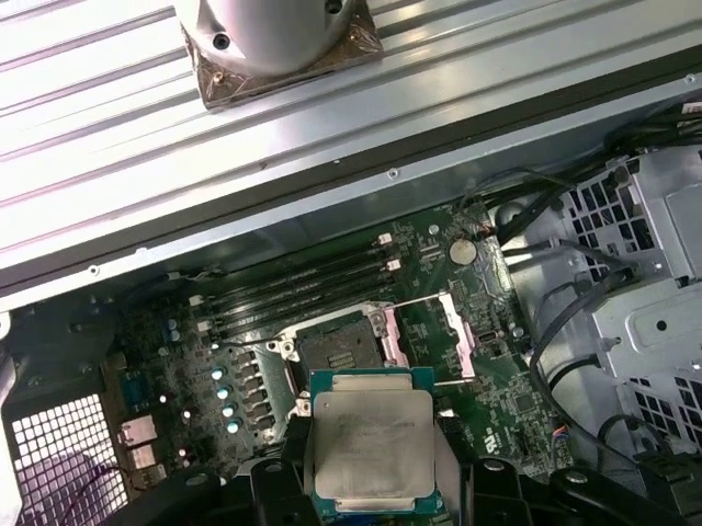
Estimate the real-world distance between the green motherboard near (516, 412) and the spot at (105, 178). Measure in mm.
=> 386
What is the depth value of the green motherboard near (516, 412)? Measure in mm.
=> 326
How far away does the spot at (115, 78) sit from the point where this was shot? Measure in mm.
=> 381
